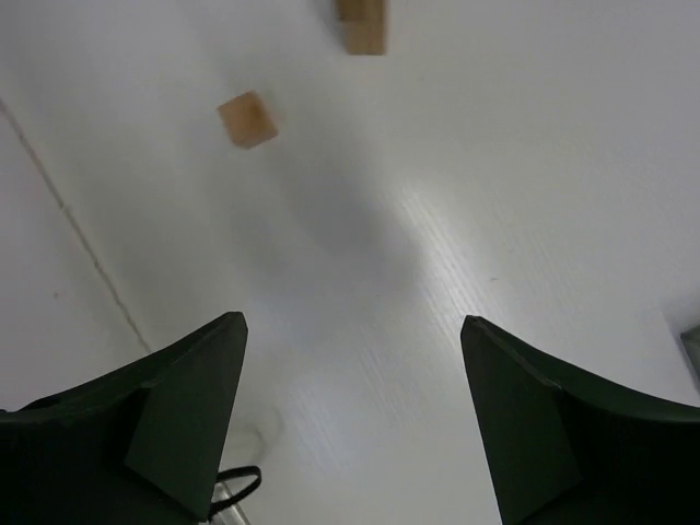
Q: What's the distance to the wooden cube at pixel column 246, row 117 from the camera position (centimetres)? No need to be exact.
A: 31
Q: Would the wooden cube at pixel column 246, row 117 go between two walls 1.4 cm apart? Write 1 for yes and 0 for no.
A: 0
